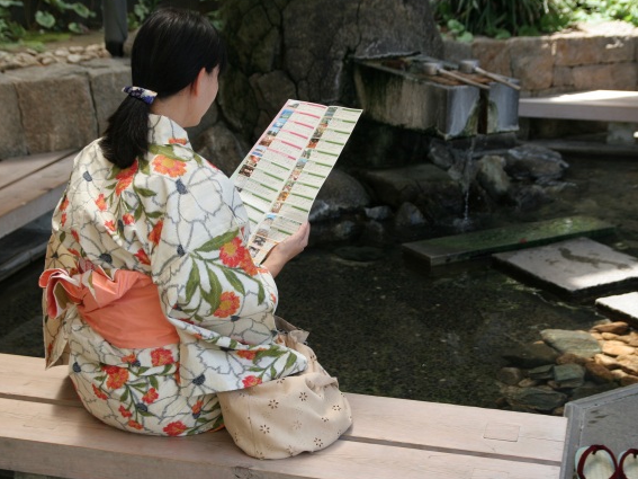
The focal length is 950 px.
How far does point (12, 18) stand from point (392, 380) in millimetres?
5314

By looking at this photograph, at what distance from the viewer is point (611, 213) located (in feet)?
20.9

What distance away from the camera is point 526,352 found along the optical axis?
14.4 ft

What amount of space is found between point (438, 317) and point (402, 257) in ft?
2.98

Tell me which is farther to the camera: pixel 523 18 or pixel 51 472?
pixel 523 18

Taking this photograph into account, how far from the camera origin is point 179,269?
241 centimetres

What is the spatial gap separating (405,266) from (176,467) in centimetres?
307

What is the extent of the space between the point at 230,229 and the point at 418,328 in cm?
239

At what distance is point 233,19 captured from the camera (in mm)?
6911

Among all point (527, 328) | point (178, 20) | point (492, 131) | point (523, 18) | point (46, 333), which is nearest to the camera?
point (178, 20)

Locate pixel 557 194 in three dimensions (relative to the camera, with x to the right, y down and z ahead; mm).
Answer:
(1714, -323, 6831)

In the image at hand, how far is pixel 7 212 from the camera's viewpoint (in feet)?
16.3

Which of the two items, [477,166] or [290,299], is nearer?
[290,299]

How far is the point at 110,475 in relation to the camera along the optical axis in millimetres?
2734

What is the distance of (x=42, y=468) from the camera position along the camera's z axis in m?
2.80

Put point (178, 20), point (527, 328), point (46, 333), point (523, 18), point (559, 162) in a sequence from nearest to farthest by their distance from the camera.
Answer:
point (178, 20)
point (46, 333)
point (527, 328)
point (559, 162)
point (523, 18)

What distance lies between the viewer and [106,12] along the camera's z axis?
687cm

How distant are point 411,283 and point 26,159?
8.51ft

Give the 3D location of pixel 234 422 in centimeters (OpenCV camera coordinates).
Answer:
(-23, 50, 264)

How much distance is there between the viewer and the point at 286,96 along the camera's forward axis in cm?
674

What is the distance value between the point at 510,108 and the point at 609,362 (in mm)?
2180

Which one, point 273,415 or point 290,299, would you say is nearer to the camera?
point 273,415

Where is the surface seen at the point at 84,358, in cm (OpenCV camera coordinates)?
(-66, 34, 271)
